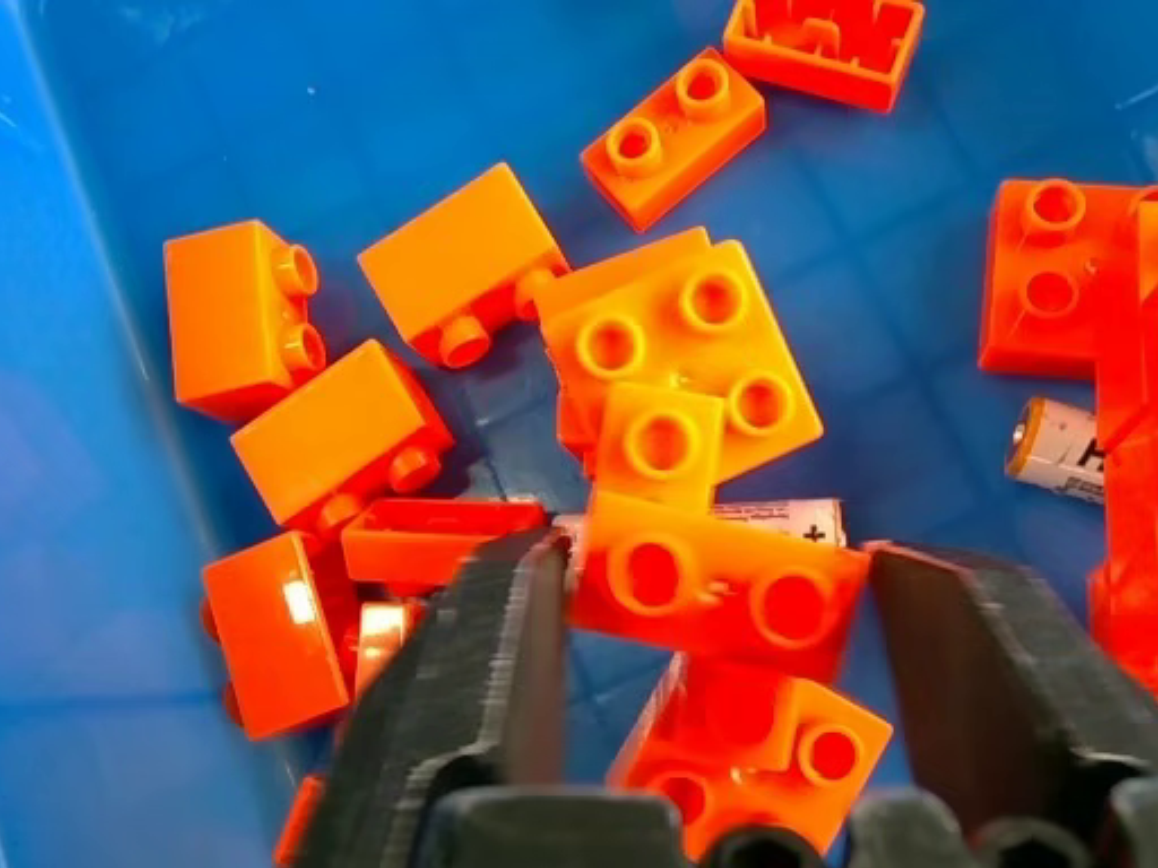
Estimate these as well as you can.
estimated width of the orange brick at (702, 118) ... 1.6 cm
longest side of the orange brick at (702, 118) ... 3.0 cm
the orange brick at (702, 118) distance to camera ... 14.8 cm
